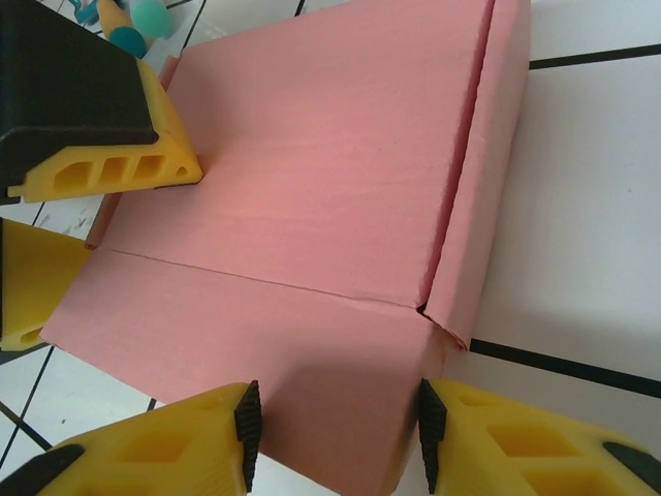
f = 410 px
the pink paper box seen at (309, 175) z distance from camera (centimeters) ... 12.1
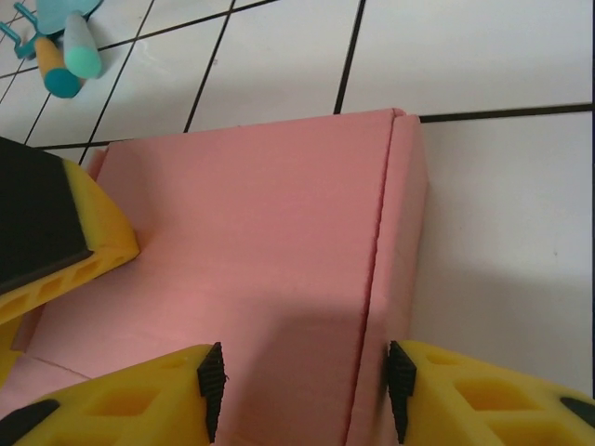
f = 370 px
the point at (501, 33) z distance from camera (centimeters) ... 15.2
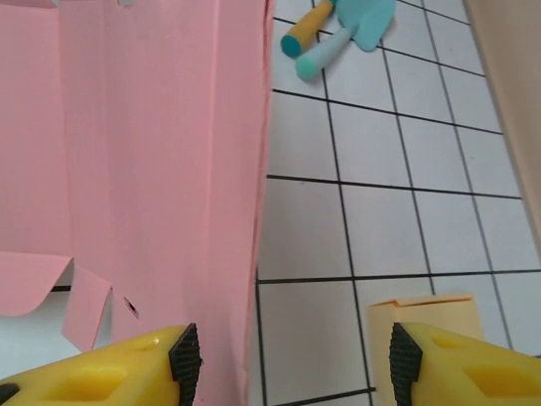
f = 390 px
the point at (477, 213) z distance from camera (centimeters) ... 47.8
